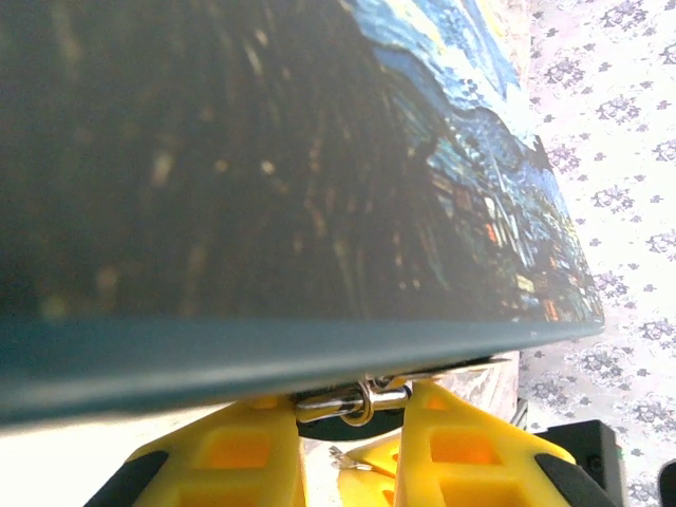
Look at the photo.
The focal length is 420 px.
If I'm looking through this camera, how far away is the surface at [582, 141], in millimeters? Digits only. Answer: 564
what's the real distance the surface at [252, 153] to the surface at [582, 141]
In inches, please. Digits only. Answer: 25
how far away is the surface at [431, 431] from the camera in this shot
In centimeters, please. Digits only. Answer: 7
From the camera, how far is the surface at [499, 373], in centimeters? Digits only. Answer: 50
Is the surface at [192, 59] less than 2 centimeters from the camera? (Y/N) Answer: N.
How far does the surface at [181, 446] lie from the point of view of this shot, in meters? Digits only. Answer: 0.07
